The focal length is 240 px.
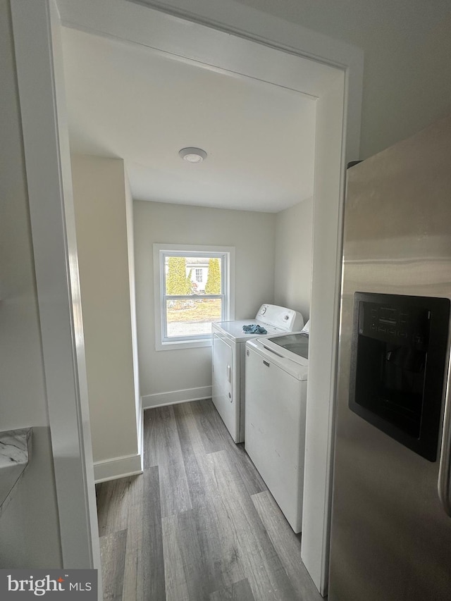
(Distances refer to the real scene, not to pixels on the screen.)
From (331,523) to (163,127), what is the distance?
2.08 m

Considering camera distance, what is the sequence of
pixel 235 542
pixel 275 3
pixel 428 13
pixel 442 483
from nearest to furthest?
1. pixel 442 483
2. pixel 275 3
3. pixel 428 13
4. pixel 235 542

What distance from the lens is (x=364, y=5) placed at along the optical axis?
2.76 feet

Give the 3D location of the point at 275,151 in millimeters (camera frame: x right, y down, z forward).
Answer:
(328, -974, 1532)

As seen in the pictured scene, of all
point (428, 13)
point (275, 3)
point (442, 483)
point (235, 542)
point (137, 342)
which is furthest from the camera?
point (137, 342)

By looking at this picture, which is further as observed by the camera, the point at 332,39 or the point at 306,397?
the point at 306,397

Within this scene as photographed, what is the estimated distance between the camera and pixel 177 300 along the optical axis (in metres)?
2.91

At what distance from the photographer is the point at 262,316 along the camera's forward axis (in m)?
2.94

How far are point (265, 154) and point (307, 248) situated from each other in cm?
121

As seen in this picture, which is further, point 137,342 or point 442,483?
point 137,342

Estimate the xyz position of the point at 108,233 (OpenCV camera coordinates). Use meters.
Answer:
(-0.81, -0.46, 1.62)

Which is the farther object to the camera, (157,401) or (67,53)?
(157,401)

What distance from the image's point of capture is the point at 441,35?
93 centimetres

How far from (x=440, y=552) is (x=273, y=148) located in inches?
73.0

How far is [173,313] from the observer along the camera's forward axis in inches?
115

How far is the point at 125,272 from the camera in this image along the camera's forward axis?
1674mm

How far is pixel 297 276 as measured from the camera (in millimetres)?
2713

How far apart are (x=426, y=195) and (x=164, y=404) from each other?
295 cm

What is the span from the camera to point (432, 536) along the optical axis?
60 cm

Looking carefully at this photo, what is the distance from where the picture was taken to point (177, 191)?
2301mm

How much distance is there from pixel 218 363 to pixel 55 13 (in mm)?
2442

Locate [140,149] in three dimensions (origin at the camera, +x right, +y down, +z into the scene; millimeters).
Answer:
(-546, -975, 1513)

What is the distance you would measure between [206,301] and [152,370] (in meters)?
1.05
